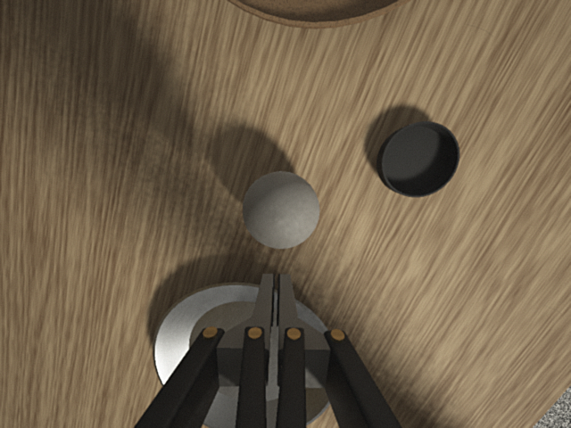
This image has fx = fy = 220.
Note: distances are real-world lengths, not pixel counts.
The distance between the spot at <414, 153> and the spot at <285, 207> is 116 mm.
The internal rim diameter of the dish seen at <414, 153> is 52 mm.
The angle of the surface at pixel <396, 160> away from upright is 90°.
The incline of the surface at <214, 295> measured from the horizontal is 30°.
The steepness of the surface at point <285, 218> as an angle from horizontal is 10°.
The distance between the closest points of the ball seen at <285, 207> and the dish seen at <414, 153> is 53 mm.
